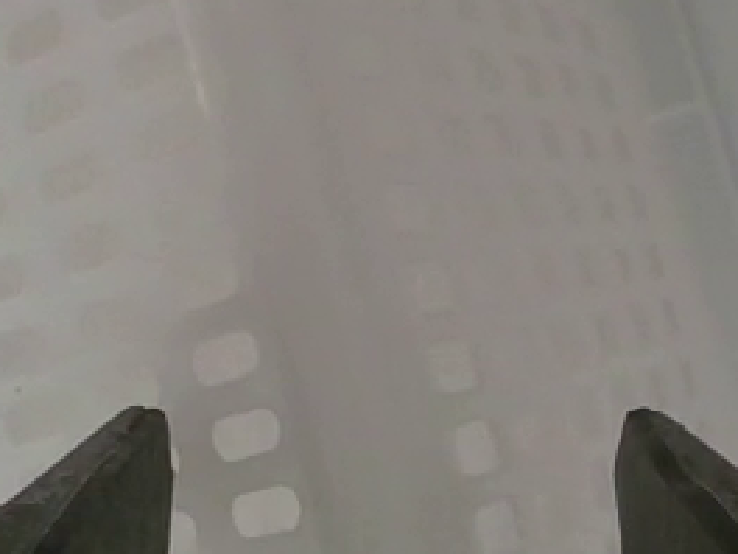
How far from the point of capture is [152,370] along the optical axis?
0.156 m

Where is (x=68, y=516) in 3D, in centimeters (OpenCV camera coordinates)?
(-2.6, 2.1, 10.5)

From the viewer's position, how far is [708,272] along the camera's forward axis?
0.211 meters

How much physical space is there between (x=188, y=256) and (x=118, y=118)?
0.069 feet

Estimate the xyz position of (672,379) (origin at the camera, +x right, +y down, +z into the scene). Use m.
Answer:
(0.048, 0.016, 0.187)

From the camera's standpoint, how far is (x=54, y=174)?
0.535 ft

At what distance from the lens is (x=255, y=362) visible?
149mm

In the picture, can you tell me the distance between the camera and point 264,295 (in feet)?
0.489

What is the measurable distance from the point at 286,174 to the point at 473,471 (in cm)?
4.3

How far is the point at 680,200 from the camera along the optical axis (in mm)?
210

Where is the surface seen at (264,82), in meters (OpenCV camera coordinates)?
(-0.013, -0.024, 0.151)

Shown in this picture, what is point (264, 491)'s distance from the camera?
0.147 meters

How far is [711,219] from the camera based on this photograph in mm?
215

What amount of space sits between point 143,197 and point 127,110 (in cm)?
1.2

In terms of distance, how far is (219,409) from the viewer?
0.151 m
